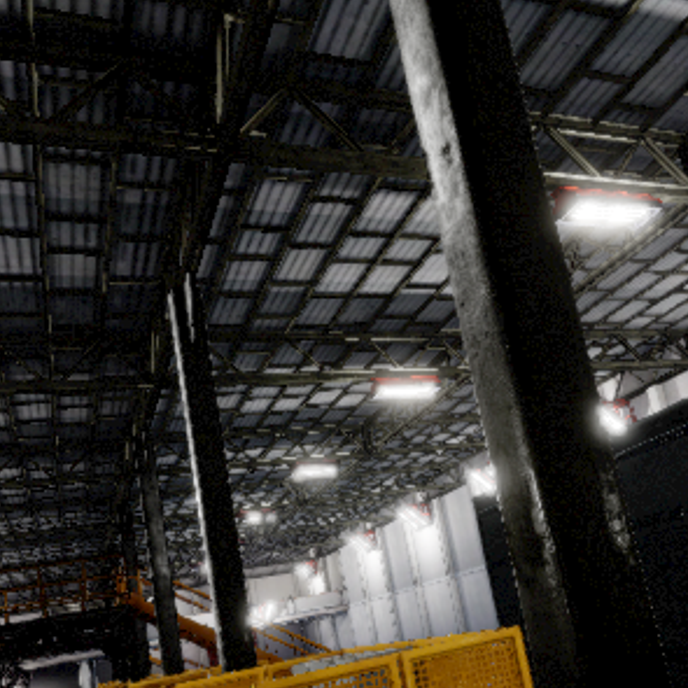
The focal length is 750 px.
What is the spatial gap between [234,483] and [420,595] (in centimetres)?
1346

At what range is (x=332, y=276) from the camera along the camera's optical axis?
49.6 ft

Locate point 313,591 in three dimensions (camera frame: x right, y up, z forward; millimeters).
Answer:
(-2290, -19386, 56095)

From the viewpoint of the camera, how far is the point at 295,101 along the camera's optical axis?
1047cm

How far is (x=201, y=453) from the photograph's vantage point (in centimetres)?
1104

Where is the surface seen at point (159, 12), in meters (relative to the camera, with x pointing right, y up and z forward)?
(-1.88, 3.39, 8.94)

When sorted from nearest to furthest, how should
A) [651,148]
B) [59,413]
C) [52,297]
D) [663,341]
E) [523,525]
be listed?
[523,525] → [651,148] → [52,297] → [59,413] → [663,341]

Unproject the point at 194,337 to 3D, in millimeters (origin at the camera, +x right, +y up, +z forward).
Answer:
(-2172, 0, 11635)

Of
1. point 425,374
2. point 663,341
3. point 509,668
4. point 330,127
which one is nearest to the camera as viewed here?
point 509,668

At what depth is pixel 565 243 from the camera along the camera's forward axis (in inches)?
599

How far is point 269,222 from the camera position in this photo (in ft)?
42.7

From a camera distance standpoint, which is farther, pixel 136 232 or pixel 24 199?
pixel 136 232

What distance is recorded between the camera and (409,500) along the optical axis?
39589 mm

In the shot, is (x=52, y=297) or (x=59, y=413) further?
(x=59, y=413)

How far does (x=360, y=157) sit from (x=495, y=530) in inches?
294

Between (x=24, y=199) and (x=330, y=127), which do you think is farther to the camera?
(x=24, y=199)

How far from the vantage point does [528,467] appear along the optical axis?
10.6ft

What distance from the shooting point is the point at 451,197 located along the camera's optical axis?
3.88 metres

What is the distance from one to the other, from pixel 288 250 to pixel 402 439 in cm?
1573

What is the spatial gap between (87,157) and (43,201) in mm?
1155

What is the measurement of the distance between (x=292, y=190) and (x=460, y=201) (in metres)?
8.72

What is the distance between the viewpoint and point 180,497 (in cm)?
3158

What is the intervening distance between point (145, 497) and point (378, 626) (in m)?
29.9
